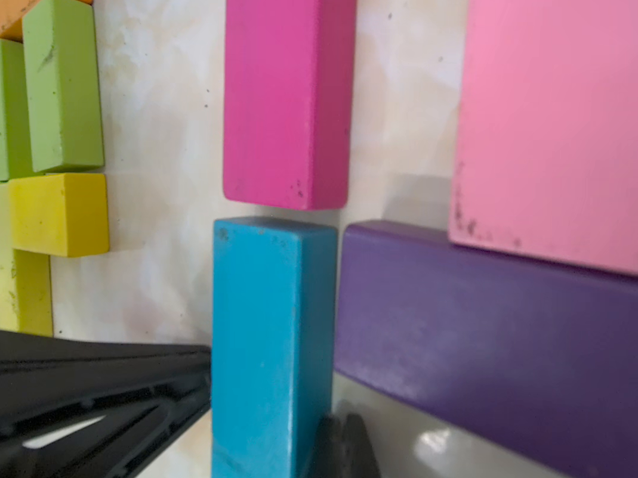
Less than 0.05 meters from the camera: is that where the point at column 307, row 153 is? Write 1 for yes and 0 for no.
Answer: 0
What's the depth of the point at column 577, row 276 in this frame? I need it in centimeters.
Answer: Roughly 5.5 centimeters from the viewpoint.
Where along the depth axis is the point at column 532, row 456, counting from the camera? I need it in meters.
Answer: Around 0.060 meters.
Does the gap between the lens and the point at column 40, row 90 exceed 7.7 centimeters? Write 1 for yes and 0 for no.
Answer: 1
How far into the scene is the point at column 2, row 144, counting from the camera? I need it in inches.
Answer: That's 7.7 inches.
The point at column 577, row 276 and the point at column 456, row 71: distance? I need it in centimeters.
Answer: I'd say 4.4 centimeters.
